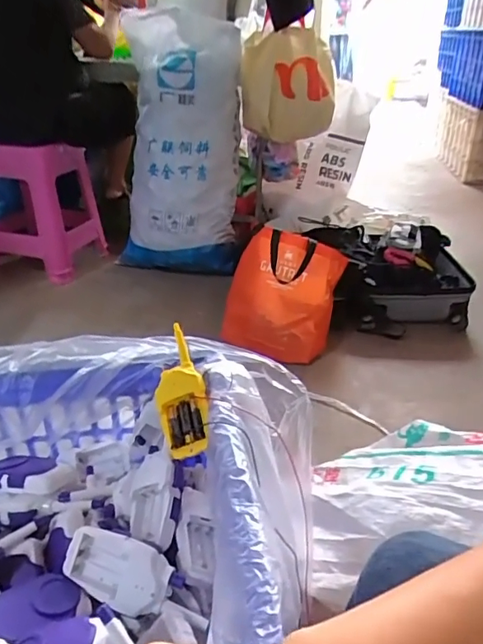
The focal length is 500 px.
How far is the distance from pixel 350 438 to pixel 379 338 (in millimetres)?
421

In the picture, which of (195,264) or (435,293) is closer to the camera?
(435,293)

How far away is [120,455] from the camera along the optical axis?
26.78 inches

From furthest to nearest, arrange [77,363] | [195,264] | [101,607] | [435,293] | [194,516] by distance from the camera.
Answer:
[195,264] → [435,293] → [77,363] → [194,516] → [101,607]

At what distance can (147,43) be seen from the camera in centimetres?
194.5

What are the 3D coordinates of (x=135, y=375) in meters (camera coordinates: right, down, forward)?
(-0.135, 0.068, 0.640)

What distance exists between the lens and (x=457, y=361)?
144.2 cm

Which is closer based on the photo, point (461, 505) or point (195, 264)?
point (461, 505)

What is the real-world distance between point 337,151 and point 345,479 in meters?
1.595

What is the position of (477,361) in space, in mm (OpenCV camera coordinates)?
(689, 114, 1461)

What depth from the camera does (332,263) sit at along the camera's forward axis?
1.390 m

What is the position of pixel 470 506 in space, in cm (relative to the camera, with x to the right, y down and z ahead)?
(26.0, 21.0, 56.9)

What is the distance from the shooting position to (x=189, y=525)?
55.3 cm

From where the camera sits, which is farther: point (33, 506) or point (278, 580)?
point (33, 506)

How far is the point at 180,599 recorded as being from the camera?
1.678 feet

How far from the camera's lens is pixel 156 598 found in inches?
18.76

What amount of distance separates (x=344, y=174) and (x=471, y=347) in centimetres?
94.9

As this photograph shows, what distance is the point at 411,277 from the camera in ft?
5.118

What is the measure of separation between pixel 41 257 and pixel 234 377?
1495 mm

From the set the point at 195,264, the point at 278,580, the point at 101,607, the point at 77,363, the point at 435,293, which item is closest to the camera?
the point at 278,580

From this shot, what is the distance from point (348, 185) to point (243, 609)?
6.275ft

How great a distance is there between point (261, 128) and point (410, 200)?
102.8 cm

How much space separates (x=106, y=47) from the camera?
6.408 ft
